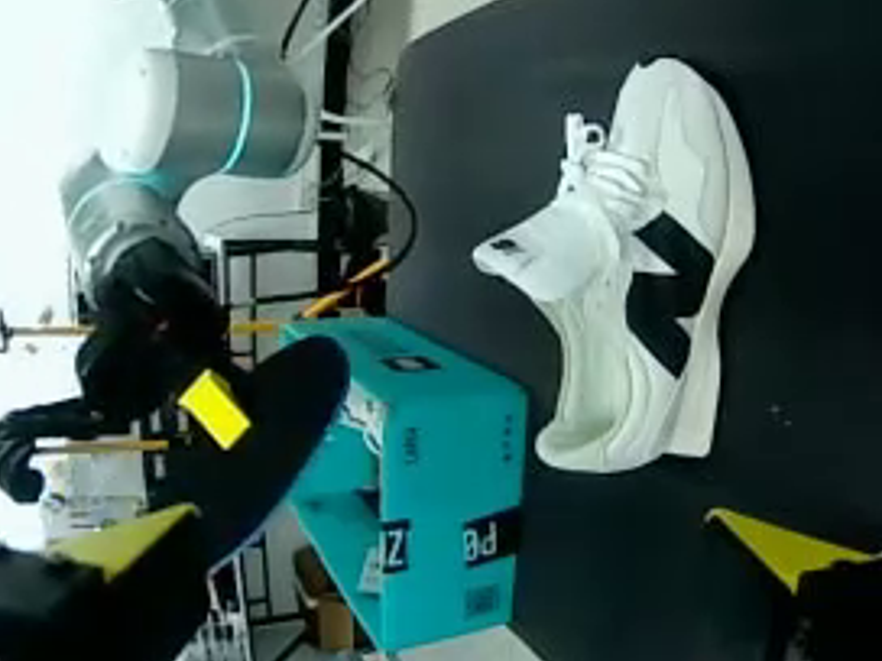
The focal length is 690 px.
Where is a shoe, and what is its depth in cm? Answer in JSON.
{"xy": [633, 257], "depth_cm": 42.0}
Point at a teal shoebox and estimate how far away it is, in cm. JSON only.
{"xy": [410, 490], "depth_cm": 62.6}
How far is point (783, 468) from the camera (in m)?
0.40
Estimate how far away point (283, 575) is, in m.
3.59
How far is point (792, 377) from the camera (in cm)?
39.6
